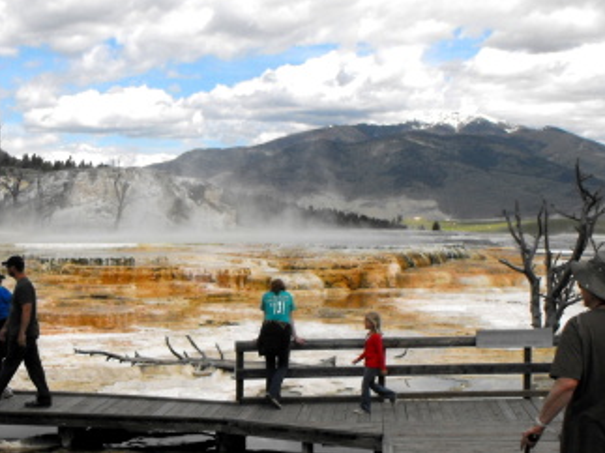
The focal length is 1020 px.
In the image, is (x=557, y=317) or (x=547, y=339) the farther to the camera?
(x=557, y=317)

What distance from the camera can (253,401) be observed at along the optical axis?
1350 cm

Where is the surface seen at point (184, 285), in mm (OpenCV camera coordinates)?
(-4417, 2237, 39104)

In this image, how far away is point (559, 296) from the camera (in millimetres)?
21663

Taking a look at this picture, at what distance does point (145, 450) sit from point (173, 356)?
8.02m

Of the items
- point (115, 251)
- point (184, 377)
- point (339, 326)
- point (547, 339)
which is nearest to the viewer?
point (547, 339)

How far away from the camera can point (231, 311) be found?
32230mm

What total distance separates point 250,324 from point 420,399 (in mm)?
15524

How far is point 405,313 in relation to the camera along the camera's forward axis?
33015 mm

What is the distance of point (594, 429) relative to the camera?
524 centimetres

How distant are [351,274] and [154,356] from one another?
2216 centimetres

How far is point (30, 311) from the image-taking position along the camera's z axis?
39.9 feet

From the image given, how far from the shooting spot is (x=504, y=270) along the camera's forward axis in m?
53.3

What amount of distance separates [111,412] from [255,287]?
26399 mm

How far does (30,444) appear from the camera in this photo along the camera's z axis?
14.4 meters

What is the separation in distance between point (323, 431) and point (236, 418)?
4.22ft

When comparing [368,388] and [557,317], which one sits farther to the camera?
[557,317]

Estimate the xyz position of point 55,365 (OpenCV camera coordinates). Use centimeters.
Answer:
(-490, 279, 2093)

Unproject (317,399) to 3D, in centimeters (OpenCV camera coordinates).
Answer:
(20, 224, 1319)

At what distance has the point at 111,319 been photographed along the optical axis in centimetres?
2935

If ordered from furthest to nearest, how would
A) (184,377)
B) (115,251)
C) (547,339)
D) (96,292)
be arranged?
1. (115,251)
2. (96,292)
3. (184,377)
4. (547,339)

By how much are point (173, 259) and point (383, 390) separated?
3585cm
